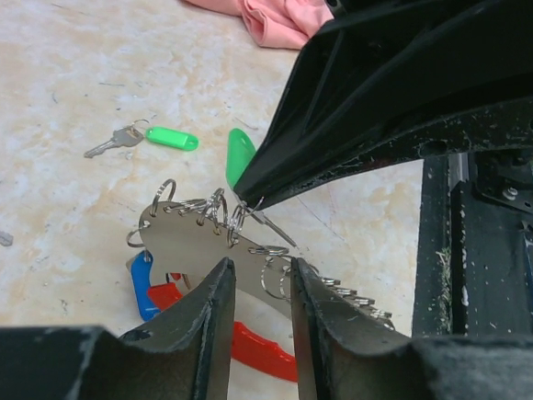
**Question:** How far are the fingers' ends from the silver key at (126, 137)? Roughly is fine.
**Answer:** 0.23 meters

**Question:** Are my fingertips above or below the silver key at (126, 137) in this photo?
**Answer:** below

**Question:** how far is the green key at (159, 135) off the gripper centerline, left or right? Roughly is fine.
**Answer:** 0.10 meters left

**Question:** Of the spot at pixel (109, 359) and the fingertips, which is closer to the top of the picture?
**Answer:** the fingertips

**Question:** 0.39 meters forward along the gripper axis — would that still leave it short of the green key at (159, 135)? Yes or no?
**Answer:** no

